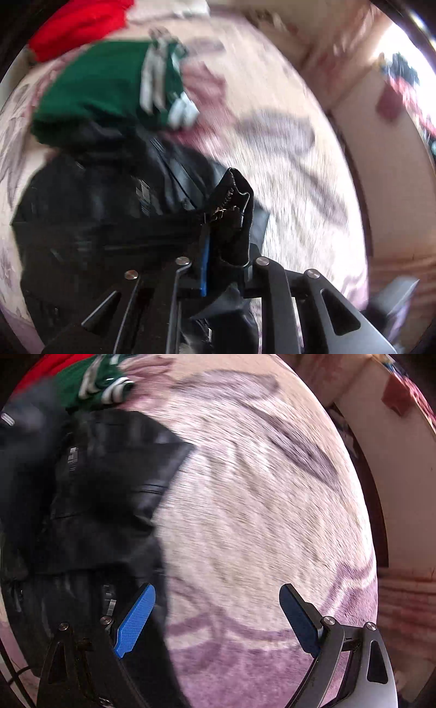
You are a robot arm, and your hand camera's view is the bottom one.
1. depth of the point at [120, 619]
71 mm
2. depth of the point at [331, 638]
52 mm
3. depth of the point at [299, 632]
77 mm
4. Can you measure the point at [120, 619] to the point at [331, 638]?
105 mm
